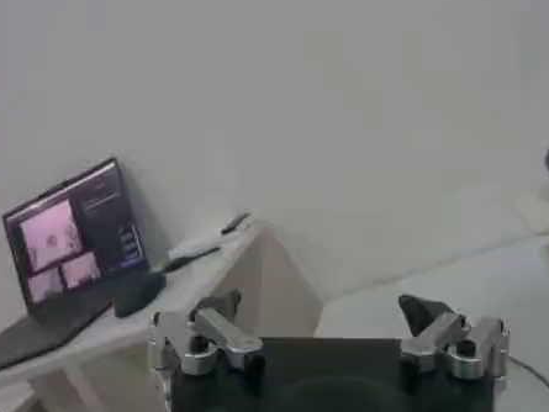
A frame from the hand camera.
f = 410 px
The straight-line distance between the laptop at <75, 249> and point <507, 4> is 0.967m.
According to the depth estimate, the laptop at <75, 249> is 0.943m from the camera.
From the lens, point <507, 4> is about 0.598m away.
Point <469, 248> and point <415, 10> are 0.426m apart.
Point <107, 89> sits 0.862m from the camera.
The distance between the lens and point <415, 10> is 0.642m.
